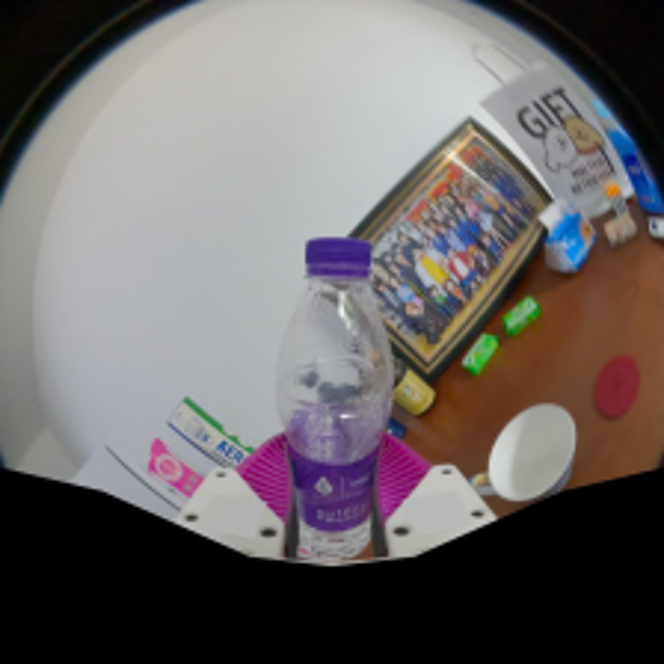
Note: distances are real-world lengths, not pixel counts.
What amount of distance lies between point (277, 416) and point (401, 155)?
74.9 cm

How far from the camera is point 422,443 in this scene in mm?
430

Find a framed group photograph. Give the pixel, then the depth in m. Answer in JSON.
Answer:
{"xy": [452, 238], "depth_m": 0.486}

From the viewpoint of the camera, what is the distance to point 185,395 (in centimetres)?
67.5

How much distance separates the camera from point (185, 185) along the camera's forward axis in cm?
52.0

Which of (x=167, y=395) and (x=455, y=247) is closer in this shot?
(x=455, y=247)

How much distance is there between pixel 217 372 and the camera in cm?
64.9

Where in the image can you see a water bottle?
[333, 386]

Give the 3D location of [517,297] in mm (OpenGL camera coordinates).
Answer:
(394, 70, -449)

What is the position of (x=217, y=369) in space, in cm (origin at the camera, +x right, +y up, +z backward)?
(-31.3, -10.4, -64.6)

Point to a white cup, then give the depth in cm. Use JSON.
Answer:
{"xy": [532, 452], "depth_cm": 18.7}

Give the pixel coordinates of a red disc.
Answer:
(618, 386)

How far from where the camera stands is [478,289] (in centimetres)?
49.3

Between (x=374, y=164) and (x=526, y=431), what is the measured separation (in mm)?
590

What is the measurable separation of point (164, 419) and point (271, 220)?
2.377 ft

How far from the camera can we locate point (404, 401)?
47.3 cm

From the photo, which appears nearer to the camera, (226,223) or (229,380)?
(226,223)

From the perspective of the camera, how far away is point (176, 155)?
19.37 inches

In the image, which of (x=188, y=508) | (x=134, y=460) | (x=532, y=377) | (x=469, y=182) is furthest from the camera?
(x=134, y=460)

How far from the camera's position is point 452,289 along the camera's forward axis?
503 mm

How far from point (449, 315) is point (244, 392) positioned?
0.55 metres
